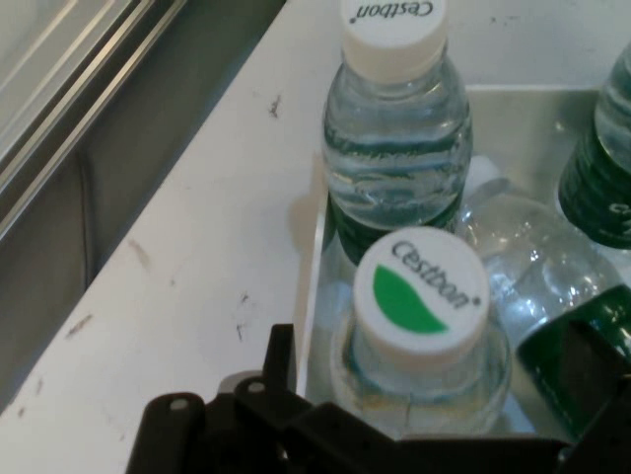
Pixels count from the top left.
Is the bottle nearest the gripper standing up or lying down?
standing upright
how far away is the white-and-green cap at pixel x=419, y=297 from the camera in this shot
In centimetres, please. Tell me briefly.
Close to 13 centimetres.
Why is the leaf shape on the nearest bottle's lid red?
The leaf shape on that lid is actually green, not red.
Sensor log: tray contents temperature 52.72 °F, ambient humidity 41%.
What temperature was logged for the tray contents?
52.72 °F
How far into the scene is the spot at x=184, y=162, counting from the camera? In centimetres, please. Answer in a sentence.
I'd estimate 40 centimetres.
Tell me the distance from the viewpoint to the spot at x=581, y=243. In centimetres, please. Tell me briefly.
Looks like 28 centimetres.
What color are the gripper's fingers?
black
